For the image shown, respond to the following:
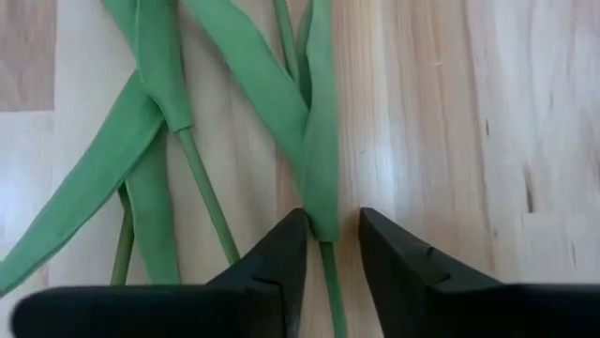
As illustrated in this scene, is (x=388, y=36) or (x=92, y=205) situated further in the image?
(x=388, y=36)

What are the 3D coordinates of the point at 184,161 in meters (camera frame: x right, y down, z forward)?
(-0.044, -0.003, 0.111)

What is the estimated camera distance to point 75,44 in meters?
0.121

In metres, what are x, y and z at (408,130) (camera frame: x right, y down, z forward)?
(0.039, -0.015, 0.115)

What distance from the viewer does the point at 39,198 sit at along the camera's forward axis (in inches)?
4.62

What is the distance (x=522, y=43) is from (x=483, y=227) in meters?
0.073

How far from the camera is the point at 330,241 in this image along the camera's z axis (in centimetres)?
10.4

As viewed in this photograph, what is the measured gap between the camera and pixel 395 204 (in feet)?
0.367

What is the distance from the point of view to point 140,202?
0.102m

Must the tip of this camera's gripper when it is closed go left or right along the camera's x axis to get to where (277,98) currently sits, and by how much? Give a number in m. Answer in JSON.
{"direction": "left", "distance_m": 0.020}

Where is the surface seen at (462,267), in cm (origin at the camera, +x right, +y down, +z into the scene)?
(3.4, 2.1, 6.4)

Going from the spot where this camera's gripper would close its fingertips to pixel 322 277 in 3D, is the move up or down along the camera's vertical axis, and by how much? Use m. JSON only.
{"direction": "down", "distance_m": 0.019}

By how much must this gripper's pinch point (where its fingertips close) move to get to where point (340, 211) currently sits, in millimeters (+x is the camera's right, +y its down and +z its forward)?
(3, -3, 3)

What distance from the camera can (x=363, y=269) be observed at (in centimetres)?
10.8

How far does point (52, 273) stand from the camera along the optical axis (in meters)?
0.110

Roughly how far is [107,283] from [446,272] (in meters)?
0.114

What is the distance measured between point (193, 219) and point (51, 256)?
0.046 meters

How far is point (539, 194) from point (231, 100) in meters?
0.120

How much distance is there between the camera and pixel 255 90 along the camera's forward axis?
0.106 m

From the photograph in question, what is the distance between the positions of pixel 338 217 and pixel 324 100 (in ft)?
0.139

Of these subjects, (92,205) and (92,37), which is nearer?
(92,205)

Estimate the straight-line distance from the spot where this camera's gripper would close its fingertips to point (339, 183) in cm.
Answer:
1.5

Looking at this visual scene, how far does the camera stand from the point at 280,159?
0.365 ft

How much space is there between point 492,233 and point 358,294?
0.054 m
